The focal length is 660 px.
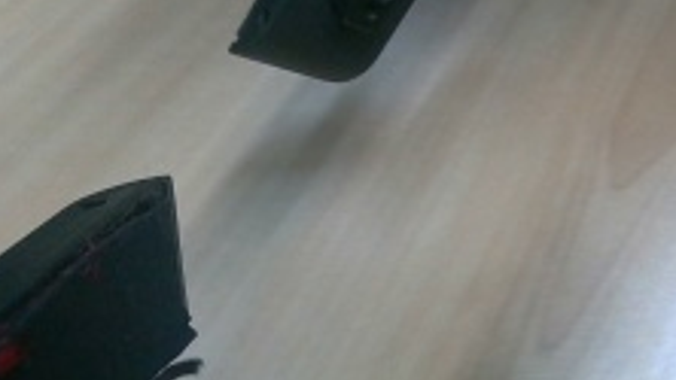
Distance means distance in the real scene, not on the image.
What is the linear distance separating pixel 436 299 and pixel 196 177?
0.285 feet

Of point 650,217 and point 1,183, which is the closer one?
point 650,217

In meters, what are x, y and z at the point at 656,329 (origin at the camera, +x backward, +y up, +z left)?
(-0.183, -0.041, -0.093)

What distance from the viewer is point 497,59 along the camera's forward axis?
9.03 inches

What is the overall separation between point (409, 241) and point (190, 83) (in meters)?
0.10

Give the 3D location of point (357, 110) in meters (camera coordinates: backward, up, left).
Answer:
(-0.226, 0.027, -0.007)

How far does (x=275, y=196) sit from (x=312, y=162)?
16 mm

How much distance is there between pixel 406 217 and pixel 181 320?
0.12m

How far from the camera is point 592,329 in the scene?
0.607ft

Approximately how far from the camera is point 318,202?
0.21 meters

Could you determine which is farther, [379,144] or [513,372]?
[379,144]

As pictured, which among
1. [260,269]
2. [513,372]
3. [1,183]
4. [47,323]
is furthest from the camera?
[1,183]

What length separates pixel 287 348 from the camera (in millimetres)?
194

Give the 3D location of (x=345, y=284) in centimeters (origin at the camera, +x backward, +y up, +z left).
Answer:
(-20.0, -2.8, -0.3)

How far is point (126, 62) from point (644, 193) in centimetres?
18.3

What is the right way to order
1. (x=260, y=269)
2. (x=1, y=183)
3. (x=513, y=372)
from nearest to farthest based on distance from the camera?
(x=513, y=372), (x=260, y=269), (x=1, y=183)

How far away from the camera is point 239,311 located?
20.0 cm

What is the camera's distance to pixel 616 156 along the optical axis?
0.21m

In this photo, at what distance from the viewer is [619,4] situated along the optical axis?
0.23 m

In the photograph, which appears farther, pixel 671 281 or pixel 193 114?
pixel 193 114

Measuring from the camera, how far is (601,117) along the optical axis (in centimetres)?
21.5

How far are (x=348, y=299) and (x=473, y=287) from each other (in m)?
0.04

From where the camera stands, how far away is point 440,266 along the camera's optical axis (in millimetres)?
199
